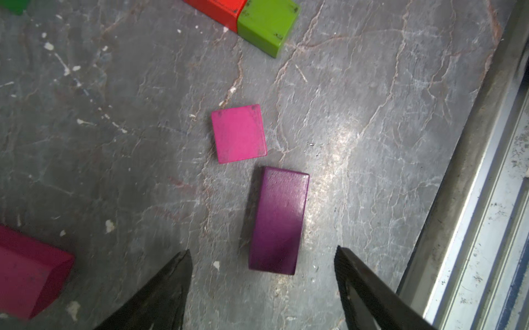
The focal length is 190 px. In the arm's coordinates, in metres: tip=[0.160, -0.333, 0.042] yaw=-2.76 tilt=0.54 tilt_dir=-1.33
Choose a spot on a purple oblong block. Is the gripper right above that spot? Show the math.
Purple oblong block: at (278, 219)
Spot straight below the gripper: (261, 248)
Offset right in the image: about 0.009 m
Offset up in the image: about 0.016 m
Image right, in the arm's axes = (cos(yaw), sin(yaw)) = (cos(-2.76), sin(-2.76)) = (-0.928, -0.372)
Image up, in the arm's axes = (-sin(yaw), cos(yaw)) = (0.372, -0.928)
Move = offset right * image right + offset up * image up = 0.009 * (-0.928, -0.372) + 0.016 * (0.372, -0.928) = (-0.002, -0.018) m
New position = tip + move = (0.160, -0.333) + (-0.002, -0.018) = (0.158, -0.351) m
Length of the move = sqrt((-0.002)^2 + (-0.018)^2) = 0.018 m
Lined up (within 0.02 m)? 0.018 < 0.02, so yes
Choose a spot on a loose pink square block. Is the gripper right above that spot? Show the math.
Loose pink square block: at (238, 133)
Spot straight below the gripper: (261, 248)
Offset right in the image: about -0.015 m
Offset up in the image: about 0.065 m
Image right, in the arm's axes = (cos(yaw), sin(yaw)) = (cos(-2.76), sin(-2.76)) = (-0.928, -0.372)
Image up, in the arm's axes = (-sin(yaw), cos(yaw)) = (0.372, -0.928)
Move = offset right * image right + offset up * image up = -0.015 * (-0.928, -0.372) + 0.065 * (0.372, -0.928) = (0.038, -0.055) m
New position = tip + move = (0.160, -0.333) + (0.038, -0.055) = (0.198, -0.388) m
Length of the move = sqrt(0.038^2 + (-0.055)^2) = 0.067 m
Lined up (within 0.02 m)? 0.067 >= 0.02, so no
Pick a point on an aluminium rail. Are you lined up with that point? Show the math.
Aluminium rail: at (472, 228)
Spot straight below the gripper: (261, 248)
Offset right in the image: about 0.161 m
Offset up in the image: about 0.002 m
Image right, in the arm's axes = (cos(yaw), sin(yaw)) = (cos(-2.76), sin(-2.76)) = (-0.928, -0.372)
Image up, in the arm's axes = (-sin(yaw), cos(yaw)) = (0.372, -0.928)
Move = offset right * image right + offset up * image up = 0.161 * (-0.928, -0.372) + 0.002 * (0.372, -0.928) = (-0.149, -0.062) m
New position = tip + move = (0.160, -0.333) + (-0.149, -0.062) = (0.011, -0.395) m
Length of the move = sqrt((-0.149)^2 + (-0.062)^2) = 0.161 m
Lined up (within 0.02 m)? 0.161 >= 0.02, so no
